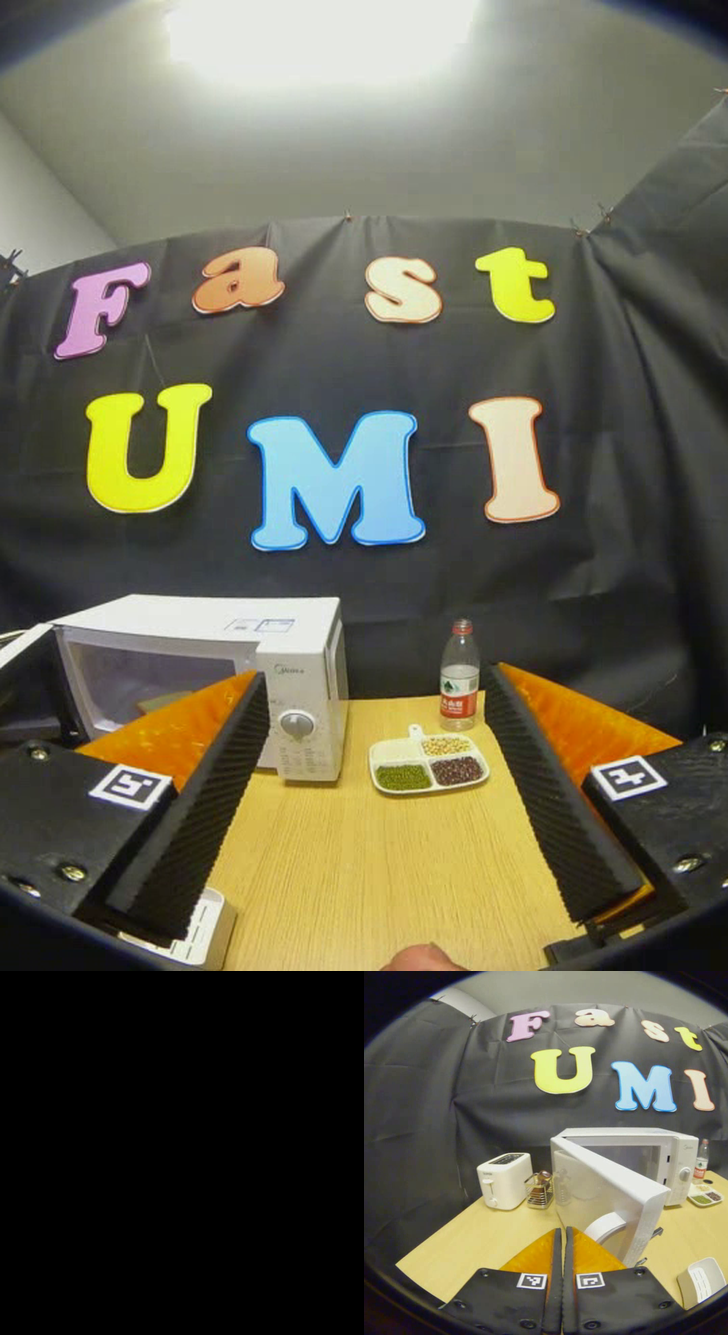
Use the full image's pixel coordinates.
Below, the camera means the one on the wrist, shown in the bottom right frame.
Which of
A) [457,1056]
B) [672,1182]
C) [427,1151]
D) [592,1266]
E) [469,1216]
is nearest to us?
[592,1266]

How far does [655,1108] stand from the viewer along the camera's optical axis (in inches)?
26.62

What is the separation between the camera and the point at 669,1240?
0.835 feet

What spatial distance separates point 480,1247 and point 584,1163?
0.362 meters

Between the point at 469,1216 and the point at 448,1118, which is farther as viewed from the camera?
the point at 448,1118

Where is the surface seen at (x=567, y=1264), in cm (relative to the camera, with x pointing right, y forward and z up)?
(1.2, 8.1, -8.2)

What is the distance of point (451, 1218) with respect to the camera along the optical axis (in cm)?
75.0

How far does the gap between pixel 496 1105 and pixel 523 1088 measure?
17.2 cm

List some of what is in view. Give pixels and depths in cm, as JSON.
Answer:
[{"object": "microwave door", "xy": [610, 1193], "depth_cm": 14.6}]

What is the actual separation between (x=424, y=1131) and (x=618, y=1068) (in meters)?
1.067

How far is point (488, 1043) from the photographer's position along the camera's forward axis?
76.4 cm

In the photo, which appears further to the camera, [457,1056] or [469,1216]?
[457,1056]

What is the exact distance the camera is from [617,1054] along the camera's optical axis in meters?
0.658

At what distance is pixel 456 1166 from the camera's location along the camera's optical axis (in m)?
0.850

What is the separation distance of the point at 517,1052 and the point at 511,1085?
247mm

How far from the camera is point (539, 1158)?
0.838 m

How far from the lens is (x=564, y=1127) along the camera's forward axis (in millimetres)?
789

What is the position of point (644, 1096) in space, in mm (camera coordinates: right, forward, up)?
(500, 677, 339)
